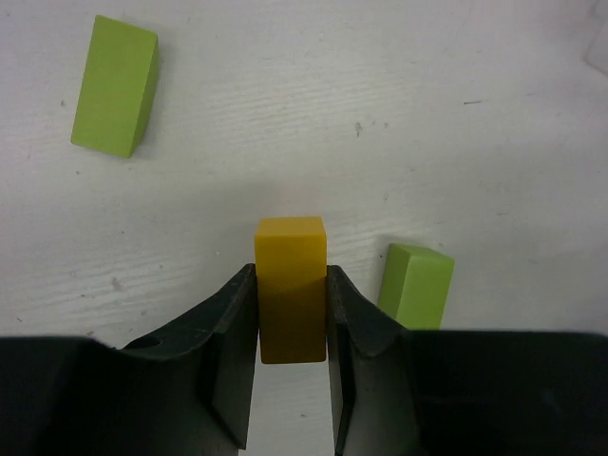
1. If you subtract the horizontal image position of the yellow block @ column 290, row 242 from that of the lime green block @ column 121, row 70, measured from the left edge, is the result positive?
No
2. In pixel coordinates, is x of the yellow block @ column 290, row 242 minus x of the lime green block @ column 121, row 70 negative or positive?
Positive
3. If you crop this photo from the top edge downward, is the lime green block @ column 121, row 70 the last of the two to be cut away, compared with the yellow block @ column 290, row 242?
No
